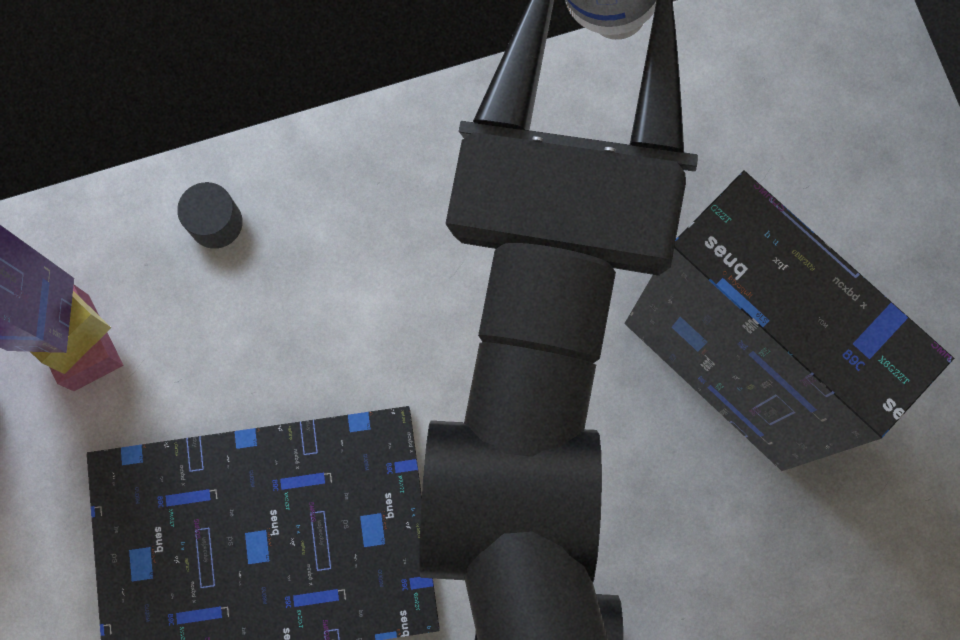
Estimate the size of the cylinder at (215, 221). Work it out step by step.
Real size ≈ 4.8 cm
Edges: (188, 188), (232, 241)
Apparent size = √((232 − 188)² + (241 − 188)²) = 69 px
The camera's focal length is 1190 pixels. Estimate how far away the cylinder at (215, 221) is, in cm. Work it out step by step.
Distance from the camera = focal length × real size / apparent size = 1190 × 4.8 / 69 = 82.8 cm
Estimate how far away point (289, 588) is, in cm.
79.6
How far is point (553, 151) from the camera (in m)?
0.546
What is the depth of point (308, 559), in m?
0.800
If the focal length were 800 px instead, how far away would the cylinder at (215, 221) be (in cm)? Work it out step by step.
Distance from the camera = focal length × real size / apparent size = 800 × 4.8 / 69 = 55.7 cm
